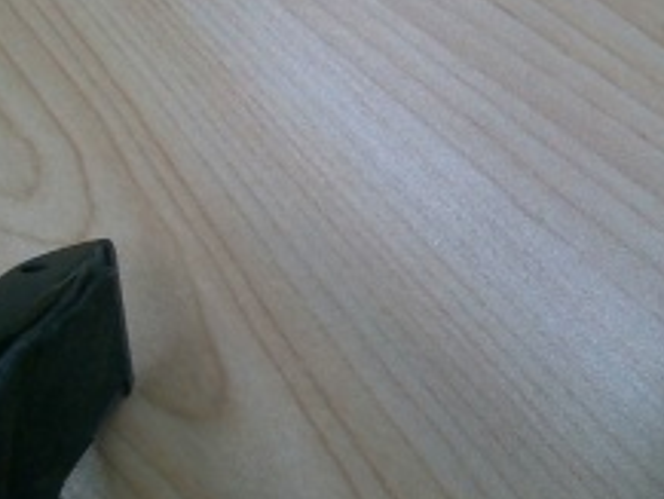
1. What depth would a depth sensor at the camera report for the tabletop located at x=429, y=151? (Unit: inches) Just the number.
4.4
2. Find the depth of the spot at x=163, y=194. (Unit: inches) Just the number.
4.4
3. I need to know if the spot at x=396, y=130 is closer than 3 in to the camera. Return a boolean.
False
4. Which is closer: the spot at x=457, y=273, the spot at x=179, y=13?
spot at x=457, y=273
